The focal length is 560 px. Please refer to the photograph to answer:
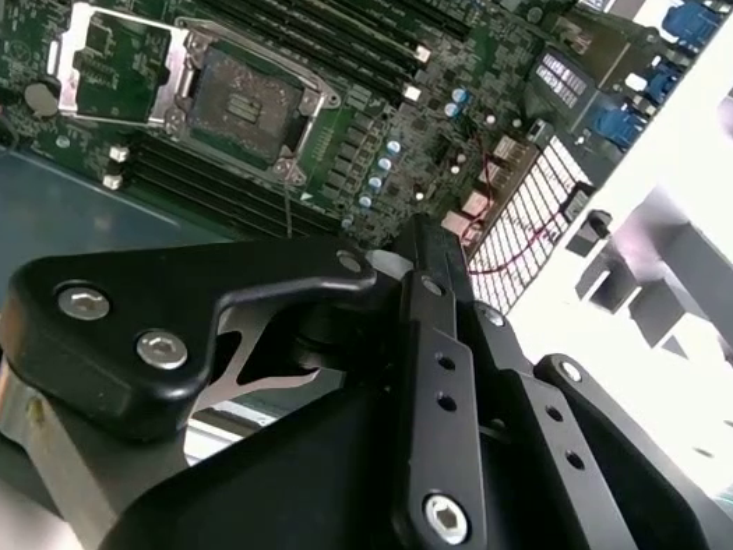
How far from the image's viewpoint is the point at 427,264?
13.6 centimetres

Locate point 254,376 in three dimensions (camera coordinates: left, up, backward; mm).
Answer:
(21, -19, -103)

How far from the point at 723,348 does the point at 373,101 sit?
33.2 cm

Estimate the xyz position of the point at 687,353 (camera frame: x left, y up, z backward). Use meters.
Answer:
(-0.254, -0.063, -0.427)

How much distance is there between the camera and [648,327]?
0.391 meters

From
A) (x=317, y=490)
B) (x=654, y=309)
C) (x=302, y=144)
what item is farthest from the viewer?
(x=654, y=309)

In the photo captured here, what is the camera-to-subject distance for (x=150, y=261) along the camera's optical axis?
8.8cm

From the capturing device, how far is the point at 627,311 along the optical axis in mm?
414

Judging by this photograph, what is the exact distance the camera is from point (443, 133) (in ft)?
1.106

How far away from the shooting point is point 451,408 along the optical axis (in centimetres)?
8.3

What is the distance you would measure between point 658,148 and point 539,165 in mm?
112

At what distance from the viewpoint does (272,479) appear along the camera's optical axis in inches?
2.57

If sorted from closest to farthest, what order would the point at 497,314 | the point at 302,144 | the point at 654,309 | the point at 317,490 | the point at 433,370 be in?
the point at 317,490, the point at 433,370, the point at 497,314, the point at 302,144, the point at 654,309

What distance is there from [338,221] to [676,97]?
22.9cm

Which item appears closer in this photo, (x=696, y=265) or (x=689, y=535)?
(x=689, y=535)

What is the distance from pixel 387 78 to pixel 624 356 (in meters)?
0.292

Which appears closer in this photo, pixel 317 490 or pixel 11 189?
pixel 317 490

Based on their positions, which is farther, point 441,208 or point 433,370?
point 441,208

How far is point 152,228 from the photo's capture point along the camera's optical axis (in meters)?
0.362

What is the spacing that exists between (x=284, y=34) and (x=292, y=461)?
11.60 inches

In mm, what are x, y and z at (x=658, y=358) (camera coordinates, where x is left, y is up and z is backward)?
(-237, -67, -439)

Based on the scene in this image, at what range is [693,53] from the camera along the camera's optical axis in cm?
19.7

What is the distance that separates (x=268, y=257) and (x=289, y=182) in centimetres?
26.4
